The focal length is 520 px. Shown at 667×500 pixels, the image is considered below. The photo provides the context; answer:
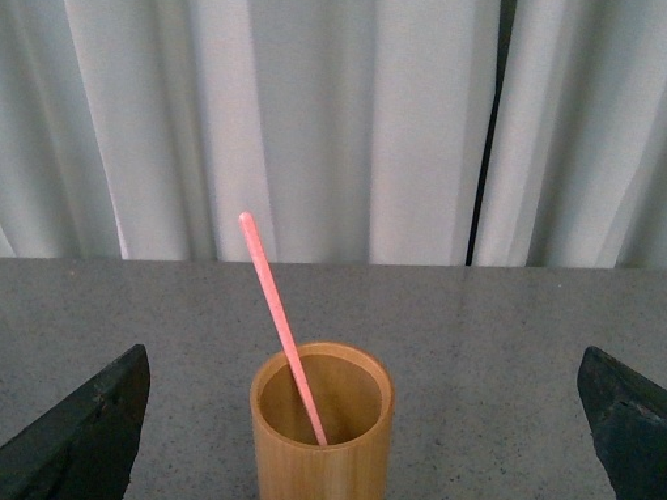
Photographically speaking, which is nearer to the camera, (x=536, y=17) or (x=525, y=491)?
(x=525, y=491)

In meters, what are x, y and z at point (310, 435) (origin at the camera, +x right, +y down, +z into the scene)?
(-0.015, 0.120, 0.338)

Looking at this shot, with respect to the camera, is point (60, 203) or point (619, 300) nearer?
point (619, 300)

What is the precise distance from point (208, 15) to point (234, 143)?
0.133m

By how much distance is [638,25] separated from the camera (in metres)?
0.510

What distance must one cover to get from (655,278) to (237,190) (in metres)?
0.512

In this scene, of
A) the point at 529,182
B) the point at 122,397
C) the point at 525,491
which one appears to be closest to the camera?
the point at 122,397

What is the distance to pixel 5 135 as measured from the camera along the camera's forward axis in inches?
22.50

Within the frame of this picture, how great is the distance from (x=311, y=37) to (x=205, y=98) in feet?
0.434

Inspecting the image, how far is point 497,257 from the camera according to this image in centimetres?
65.0

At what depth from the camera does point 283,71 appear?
0.526 metres

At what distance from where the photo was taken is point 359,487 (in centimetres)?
28.2

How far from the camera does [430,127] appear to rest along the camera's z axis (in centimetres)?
55.7

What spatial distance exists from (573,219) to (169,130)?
49.0cm

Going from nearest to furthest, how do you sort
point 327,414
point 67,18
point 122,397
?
point 122,397 < point 327,414 < point 67,18

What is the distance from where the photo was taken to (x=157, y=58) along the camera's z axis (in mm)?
537

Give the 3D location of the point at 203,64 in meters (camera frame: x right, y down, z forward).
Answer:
(-0.136, -0.193, 0.535)

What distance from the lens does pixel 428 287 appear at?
2.013ft

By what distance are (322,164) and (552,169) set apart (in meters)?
0.272

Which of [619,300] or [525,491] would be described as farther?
[619,300]

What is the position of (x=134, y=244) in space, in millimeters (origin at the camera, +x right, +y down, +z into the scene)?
(-254, -8, 651)

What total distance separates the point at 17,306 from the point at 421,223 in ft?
1.561

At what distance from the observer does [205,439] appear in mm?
421
